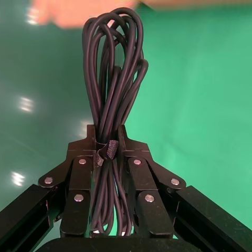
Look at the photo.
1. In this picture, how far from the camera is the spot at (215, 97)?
34.8 cm or so.
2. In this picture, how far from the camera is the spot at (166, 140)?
39.1 cm or so.
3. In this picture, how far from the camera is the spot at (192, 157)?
37.5 cm or so.
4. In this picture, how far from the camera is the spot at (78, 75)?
45.0 cm or so.
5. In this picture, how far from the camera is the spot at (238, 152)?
34.6 cm or so.
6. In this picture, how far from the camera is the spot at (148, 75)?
38.7 cm or so.
